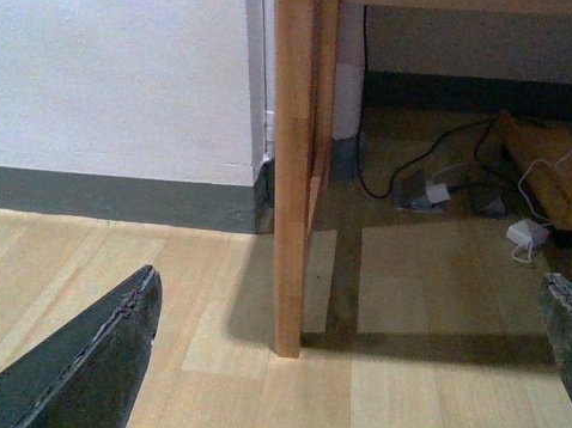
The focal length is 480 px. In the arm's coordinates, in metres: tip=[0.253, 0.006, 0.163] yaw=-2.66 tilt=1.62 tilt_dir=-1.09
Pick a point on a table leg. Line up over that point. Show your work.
Table leg: at (293, 132)
Where the gripper would land: below the picture
Offset right in the picture ≈ -0.017 m
Offset up in the picture ≈ 0.385 m
Picture right, in the arm's axes = (cos(yaw), sin(yaw)) = (cos(-2.66), sin(-2.66)) = (-0.886, -0.463)
Picture up, in the arm's axes = (-sin(yaw), cos(yaw)) = (0.463, -0.886)
Move = offset right × picture right + offset up × picture up = -0.017 × (-0.886, -0.463) + 0.385 × (0.463, -0.886) = (0.193, -0.333) m
New position = tip + move = (0.253, 0.006) + (0.193, -0.333) = (0.446, -0.327) m
Length of the move = √(0.193² + (-0.333)²) = 0.385 m
Already lined up (within 0.02 m)? 0.385 ≥ 0.02, so no
